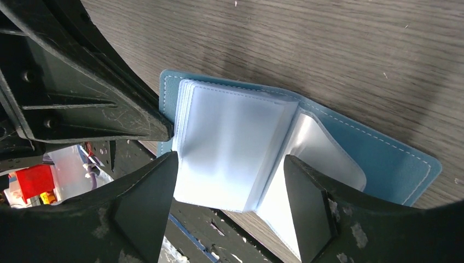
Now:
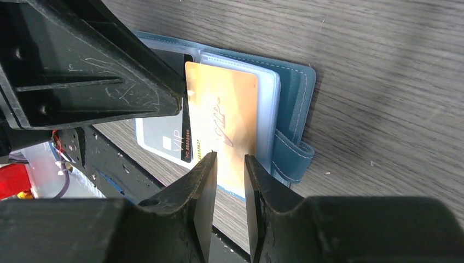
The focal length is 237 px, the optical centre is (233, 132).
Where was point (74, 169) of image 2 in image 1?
[101, 172]
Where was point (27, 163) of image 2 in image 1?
[52, 164]
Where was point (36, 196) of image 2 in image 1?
[58, 196]
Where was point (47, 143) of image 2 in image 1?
[76, 146]
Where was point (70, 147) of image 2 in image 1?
[101, 151]
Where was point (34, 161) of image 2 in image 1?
[59, 162]
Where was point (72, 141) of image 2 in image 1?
[103, 144]
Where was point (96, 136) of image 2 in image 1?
[128, 141]
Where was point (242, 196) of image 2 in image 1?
hidden
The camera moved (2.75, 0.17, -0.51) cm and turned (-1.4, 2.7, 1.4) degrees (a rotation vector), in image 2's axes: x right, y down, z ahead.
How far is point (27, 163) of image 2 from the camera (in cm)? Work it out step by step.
Match in image 1: (52, 164)
Lens distortion: small
Corrected for the turn = (52, 164) rotated by (1.4, -2.7, -1.4) degrees = (35, 164)
Disparity in x = 35 - 27 = 8 px, too small to triangulate
Depth by eye ≈ 62.1 cm
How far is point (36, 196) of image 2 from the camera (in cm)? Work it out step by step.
Match in image 1: (58, 196)
Lens distortion: small
Corrected for the turn = (58, 196) rotated by (1.4, -2.7, -1.4) degrees = (43, 197)
Disparity in x = 43 - 36 = 7 px, too small to triangulate
Depth by eye ≈ 70.8 cm
